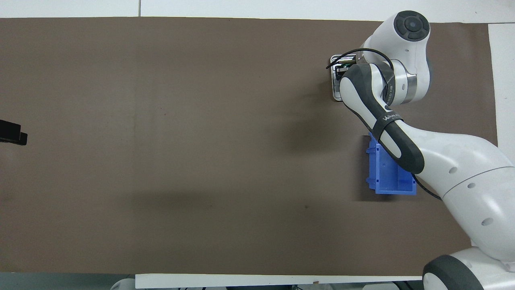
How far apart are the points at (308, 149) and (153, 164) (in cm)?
48.1
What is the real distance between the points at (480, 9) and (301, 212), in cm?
87.1
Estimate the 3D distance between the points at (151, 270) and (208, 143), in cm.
41.0
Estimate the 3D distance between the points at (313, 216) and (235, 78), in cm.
49.3
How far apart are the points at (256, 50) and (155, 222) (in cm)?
61.6
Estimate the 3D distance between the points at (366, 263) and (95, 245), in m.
0.805
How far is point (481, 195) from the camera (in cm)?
38.2
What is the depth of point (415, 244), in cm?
83.1
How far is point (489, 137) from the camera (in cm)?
85.3
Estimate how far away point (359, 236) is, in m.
0.838
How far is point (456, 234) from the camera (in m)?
0.837
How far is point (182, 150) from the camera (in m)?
0.849
